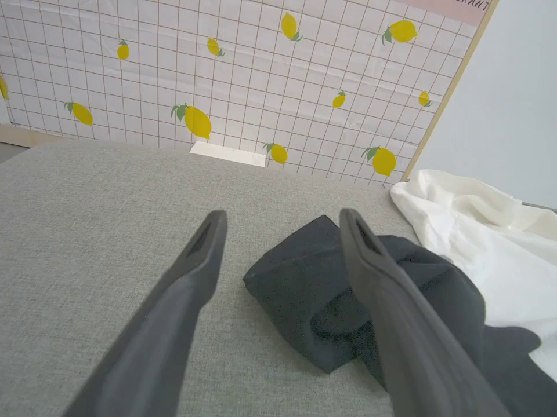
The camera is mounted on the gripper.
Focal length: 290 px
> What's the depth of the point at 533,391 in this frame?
192 millimetres.
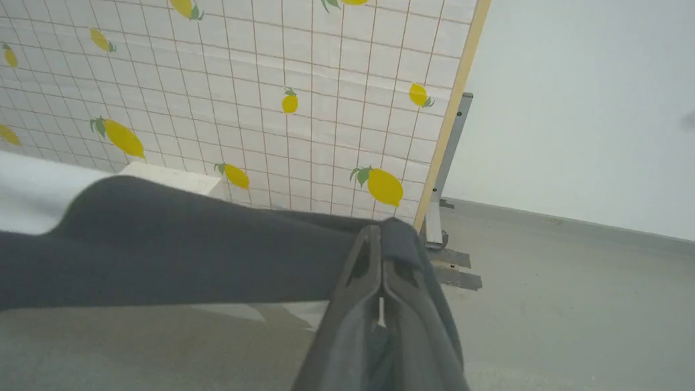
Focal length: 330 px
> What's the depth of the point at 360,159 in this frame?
672 millimetres.
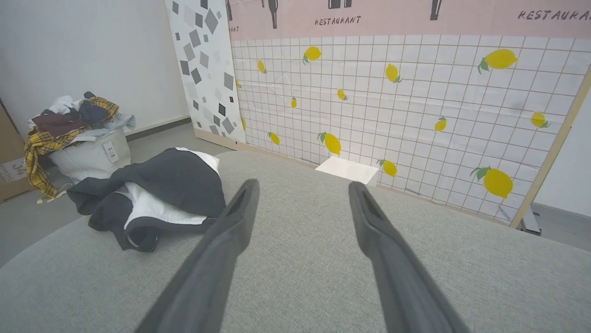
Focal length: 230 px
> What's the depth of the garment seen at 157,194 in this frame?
303 millimetres.
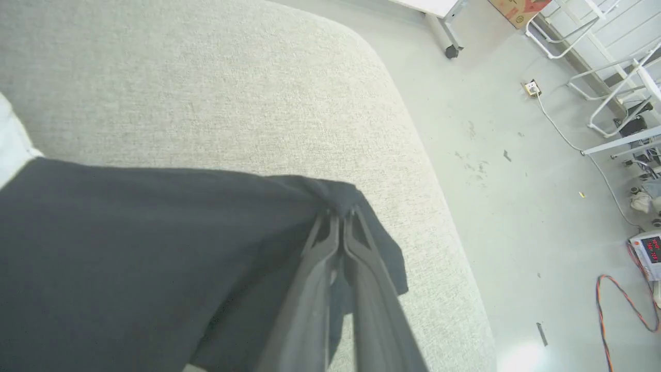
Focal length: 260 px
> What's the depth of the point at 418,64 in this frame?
1056 millimetres.
